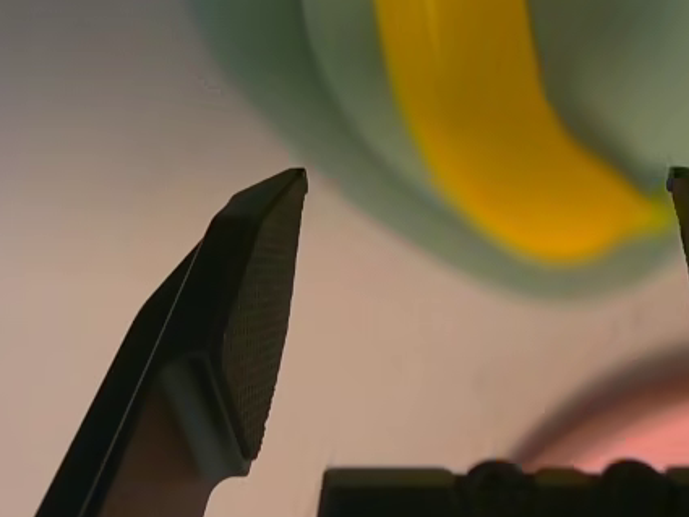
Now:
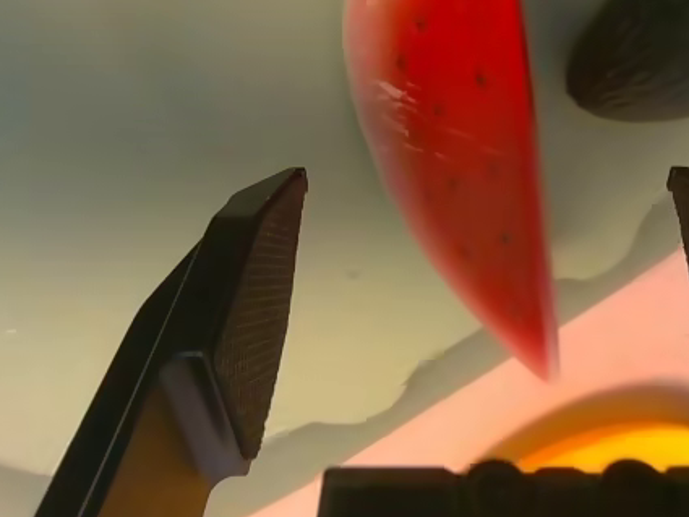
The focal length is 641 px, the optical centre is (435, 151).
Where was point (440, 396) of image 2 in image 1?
out of view
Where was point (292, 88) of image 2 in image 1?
out of view
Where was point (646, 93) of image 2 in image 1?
out of view
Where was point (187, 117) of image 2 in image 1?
out of view
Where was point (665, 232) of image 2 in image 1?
out of view
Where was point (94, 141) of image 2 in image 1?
out of view
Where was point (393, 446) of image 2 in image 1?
out of view
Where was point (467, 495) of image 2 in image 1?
on the gripper
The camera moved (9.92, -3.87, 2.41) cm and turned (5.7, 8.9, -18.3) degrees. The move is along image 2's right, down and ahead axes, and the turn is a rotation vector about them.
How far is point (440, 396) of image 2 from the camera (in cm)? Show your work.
In image 1: out of view, so can't triangulate
Estimated depth ≈ 22.1 cm
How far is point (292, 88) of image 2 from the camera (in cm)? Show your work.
In image 1: out of view, so can't triangulate
Estimated depth ≈ 16.5 cm
